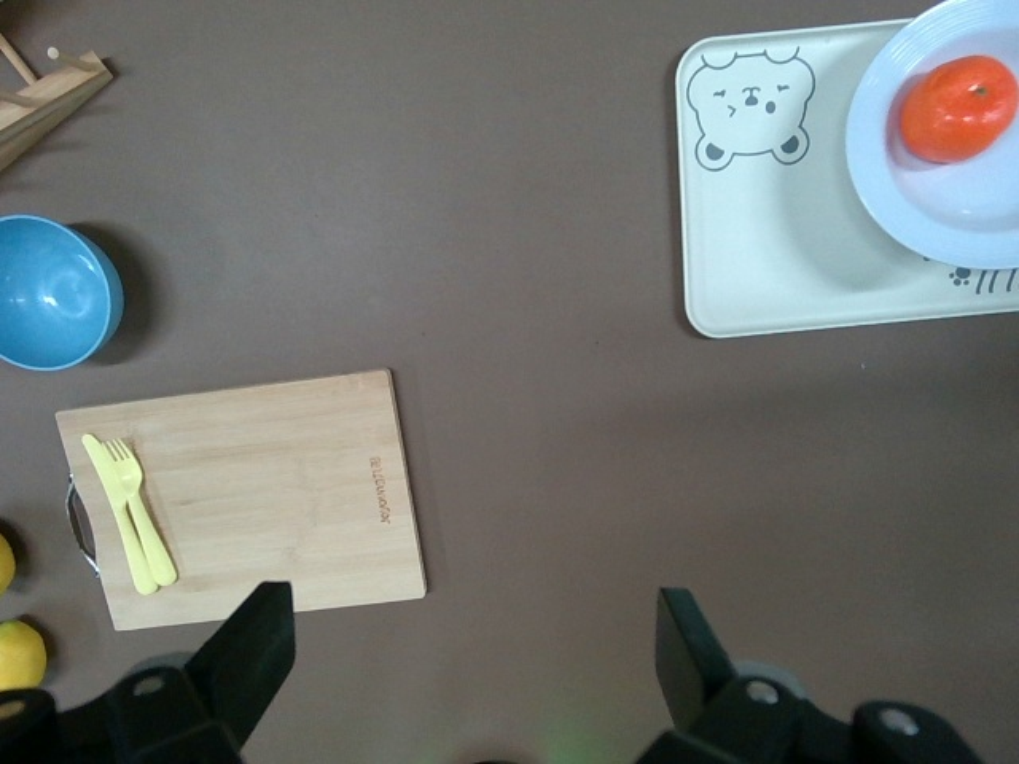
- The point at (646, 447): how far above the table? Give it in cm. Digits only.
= 0.0
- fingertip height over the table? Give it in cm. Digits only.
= 44.4
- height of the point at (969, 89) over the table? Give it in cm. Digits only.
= 5.4
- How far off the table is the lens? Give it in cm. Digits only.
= 59.4
